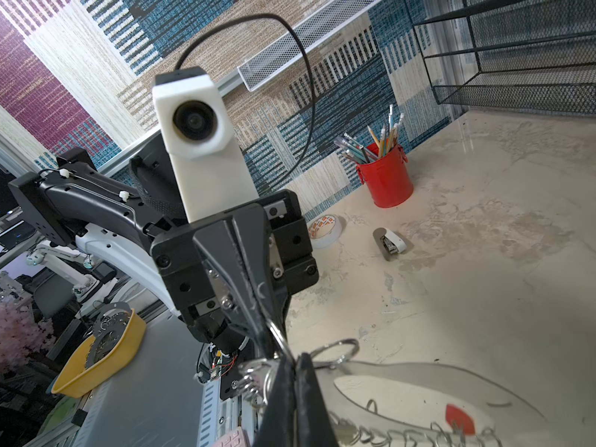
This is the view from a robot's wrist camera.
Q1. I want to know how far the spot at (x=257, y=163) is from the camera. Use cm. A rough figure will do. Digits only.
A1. 70

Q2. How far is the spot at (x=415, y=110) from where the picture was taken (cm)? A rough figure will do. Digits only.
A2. 73

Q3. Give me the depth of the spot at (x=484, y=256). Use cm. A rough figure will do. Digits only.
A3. 38

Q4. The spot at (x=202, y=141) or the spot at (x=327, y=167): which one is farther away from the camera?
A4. spot at (x=327, y=167)

